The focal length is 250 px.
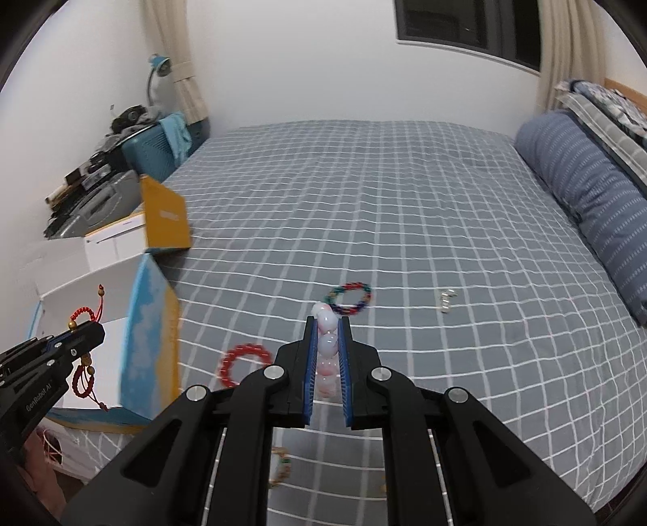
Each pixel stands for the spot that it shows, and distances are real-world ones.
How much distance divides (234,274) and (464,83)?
114.0 cm

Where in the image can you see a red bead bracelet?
[242,362]

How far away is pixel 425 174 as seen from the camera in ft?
2.189

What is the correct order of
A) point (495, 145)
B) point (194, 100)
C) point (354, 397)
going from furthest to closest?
point (194, 100), point (495, 145), point (354, 397)

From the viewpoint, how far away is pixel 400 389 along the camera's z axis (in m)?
0.067

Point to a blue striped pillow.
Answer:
(586,202)

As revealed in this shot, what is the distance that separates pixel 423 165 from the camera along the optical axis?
717 millimetres

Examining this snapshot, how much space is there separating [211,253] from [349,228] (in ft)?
0.950

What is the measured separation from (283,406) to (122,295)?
422 mm

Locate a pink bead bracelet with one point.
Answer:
[326, 347]

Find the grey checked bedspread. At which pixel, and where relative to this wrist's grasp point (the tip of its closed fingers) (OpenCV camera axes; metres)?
[404, 222], offset (0.155, -0.122, 0.375)

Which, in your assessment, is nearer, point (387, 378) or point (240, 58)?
point (387, 378)

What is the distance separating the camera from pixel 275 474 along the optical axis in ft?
0.623

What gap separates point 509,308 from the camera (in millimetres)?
312

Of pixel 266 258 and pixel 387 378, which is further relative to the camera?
pixel 266 258

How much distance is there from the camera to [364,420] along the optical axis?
6.2 centimetres

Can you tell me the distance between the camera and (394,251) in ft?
1.436

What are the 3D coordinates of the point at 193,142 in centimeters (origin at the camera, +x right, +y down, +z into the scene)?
(-68.0, -60.1, 99.5)

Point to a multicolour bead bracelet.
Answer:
(350,299)

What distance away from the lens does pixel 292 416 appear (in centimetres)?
6.1

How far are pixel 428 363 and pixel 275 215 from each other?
44.6 centimetres

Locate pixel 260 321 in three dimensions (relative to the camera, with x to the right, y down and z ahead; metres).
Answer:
(-0.099, 0.083, 0.339)
